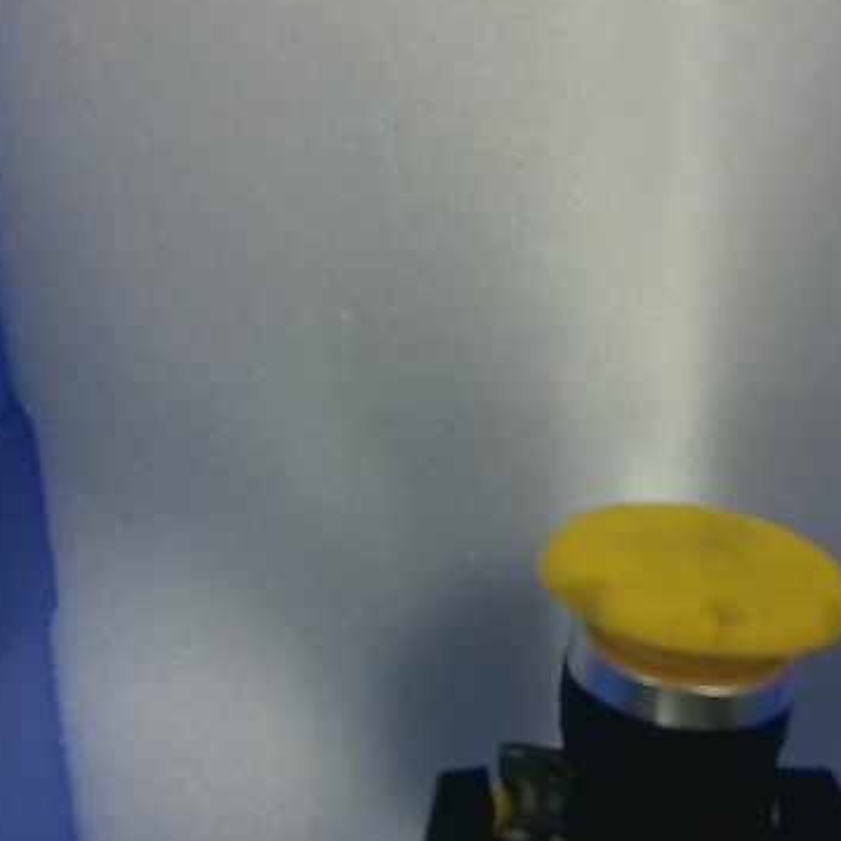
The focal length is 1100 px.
Does the foam have to be shifted right or left in the frame to come in line with the gripper? right
Relative position in the image: is the foam right or left of the yellow button? left
Image-space vertical direction needed to move the yellow button onto the foam: up or down? up
would the gripper's fingertips end up short of the foam after going 20 mm forward? no
